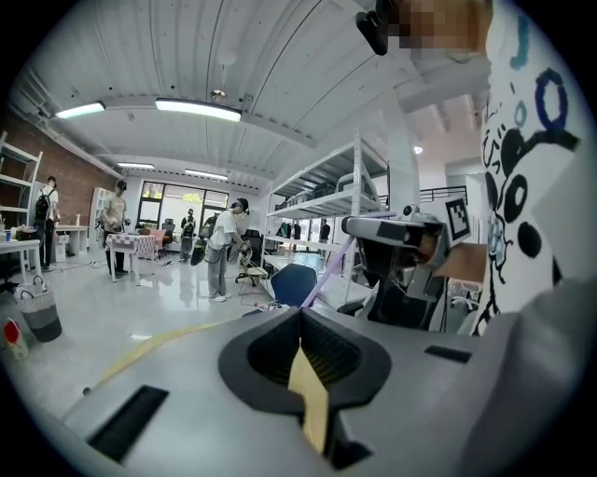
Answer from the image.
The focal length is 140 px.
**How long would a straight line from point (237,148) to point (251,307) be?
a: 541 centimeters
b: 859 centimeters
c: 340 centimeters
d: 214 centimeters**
c

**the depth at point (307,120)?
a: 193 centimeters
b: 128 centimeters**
a

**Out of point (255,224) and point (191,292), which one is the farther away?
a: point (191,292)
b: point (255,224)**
b

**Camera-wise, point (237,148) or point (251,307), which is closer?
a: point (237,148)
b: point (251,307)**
b

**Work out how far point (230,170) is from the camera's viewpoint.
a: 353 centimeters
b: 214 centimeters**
a

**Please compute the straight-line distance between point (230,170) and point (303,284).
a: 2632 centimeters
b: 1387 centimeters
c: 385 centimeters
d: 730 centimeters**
c

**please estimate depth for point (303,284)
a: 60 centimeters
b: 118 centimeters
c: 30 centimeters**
b

